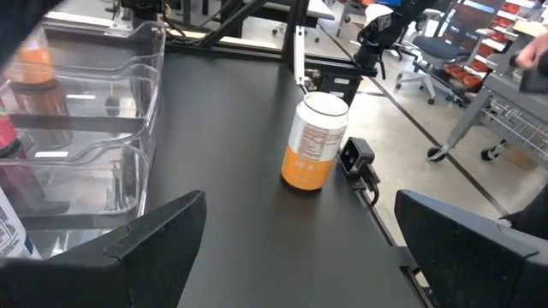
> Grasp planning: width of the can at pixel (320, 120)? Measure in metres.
0.06 m
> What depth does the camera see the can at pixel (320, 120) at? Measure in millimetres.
Depth: 316 mm.
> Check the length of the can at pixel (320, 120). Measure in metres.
0.13 m.
